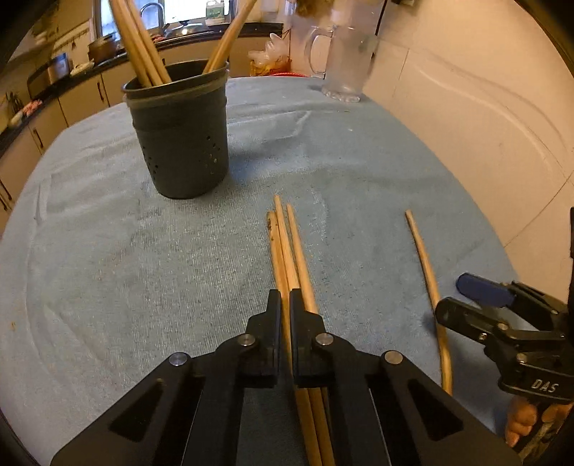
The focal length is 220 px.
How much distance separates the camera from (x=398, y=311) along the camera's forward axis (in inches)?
5.32

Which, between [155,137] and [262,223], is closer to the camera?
[155,137]

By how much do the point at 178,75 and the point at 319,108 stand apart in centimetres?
22.8

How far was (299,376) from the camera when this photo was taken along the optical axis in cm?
6.3

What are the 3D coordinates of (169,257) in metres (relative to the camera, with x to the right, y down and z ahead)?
(-0.081, 0.013, 0.140)

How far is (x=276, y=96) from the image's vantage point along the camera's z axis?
31.0 cm

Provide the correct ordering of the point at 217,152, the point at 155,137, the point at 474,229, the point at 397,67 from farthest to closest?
1. the point at 397,67
2. the point at 474,229
3. the point at 217,152
4. the point at 155,137

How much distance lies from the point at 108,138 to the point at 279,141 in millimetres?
257

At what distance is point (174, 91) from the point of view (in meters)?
0.10

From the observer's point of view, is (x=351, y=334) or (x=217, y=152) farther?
(x=217, y=152)

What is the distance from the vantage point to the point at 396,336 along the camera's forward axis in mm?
125

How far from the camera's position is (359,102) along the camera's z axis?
346 mm

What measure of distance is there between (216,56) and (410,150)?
0.915 ft

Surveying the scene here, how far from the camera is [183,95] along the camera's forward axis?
0.10 m

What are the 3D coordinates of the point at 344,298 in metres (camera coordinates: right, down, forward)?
(0.039, 0.040, 0.138)

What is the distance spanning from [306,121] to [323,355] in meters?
0.28

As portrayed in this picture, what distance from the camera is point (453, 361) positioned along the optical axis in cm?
11.2
